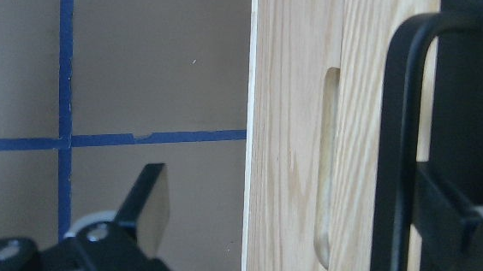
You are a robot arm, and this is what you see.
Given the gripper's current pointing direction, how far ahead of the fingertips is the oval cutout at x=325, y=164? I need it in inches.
approx. 3.2 in
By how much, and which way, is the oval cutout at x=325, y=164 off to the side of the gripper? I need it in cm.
right 2.8 cm
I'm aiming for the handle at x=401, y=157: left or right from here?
right
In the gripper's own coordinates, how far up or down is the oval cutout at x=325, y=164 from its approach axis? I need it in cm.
down 3.1 cm
